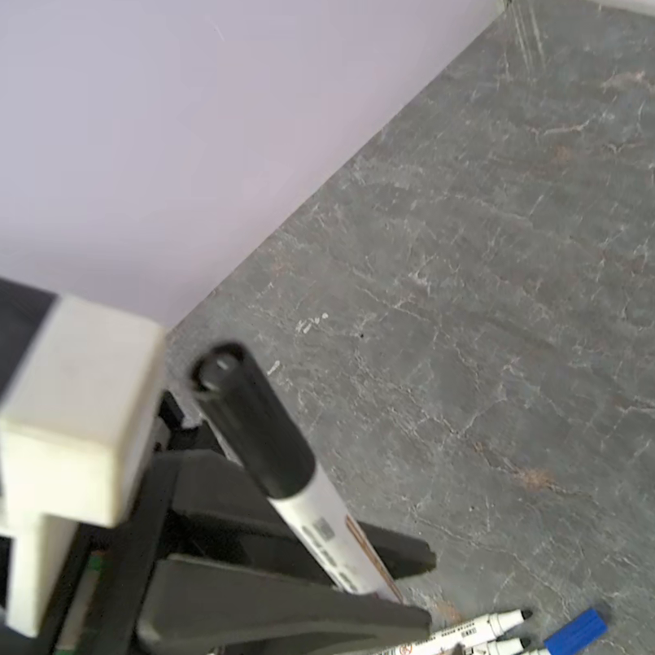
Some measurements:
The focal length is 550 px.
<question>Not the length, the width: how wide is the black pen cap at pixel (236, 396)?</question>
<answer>12 mm.</answer>
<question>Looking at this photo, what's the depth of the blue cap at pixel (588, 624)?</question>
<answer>306 mm.</answer>
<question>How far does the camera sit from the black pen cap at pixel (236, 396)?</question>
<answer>97 mm.</answer>
